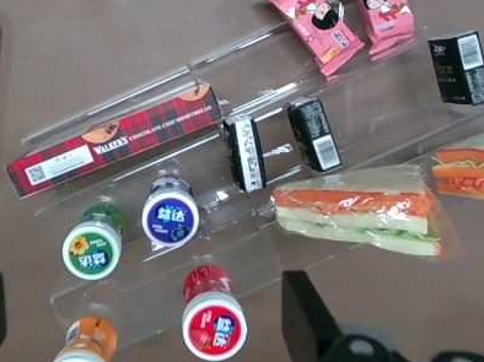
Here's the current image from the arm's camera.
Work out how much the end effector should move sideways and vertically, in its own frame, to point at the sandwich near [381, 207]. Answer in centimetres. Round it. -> 18 centimetres right, 6 centimetres down
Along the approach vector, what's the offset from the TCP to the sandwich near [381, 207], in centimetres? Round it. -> 23 centimetres
